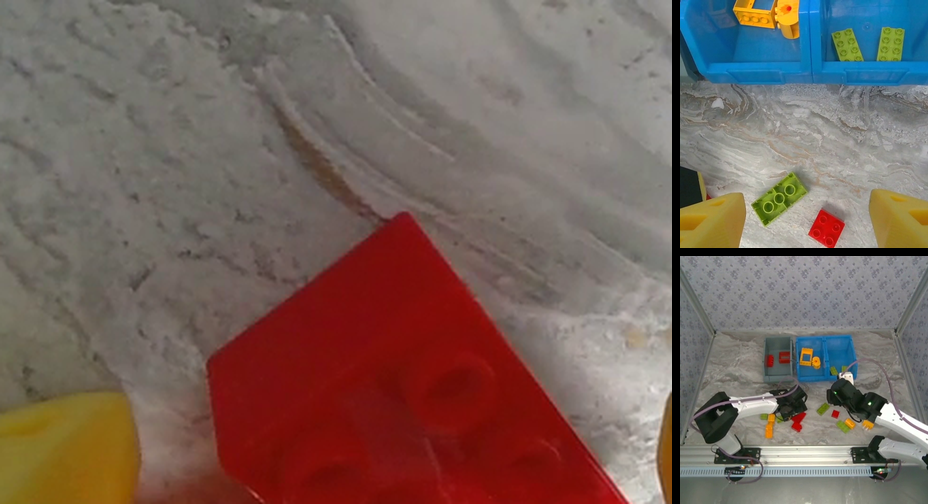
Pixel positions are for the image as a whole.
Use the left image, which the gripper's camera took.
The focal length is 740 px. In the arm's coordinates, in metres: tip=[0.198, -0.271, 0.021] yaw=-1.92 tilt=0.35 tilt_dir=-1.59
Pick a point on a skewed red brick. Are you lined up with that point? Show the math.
Skewed red brick: pixel (336, 359)
Going straight down, the gripper lands at: (394, 431)
Offset right in the image: about -0.009 m
Offset up in the image: about 0.017 m
Image right, in the arm's axes = (cos(yaw), sin(yaw)) = (cos(-1.92), sin(-1.92)) = (-0.342, -0.940)
Image up, in the arm's axes = (-sin(yaw), cos(yaw)) = (0.940, -0.342)
Move = offset right * image right + offset up * image up = -0.009 * (-0.342, -0.940) + 0.017 * (0.940, -0.342) = (0.019, 0.003) m
Target = tip + move = (0.198, -0.271) + (0.019, 0.003) = (0.217, -0.268) m
Length of the move = sqrt(0.019^2 + 0.003^2) = 0.019 m
Lined up (within 0.02 m)? 0.019 < 0.02, so yes
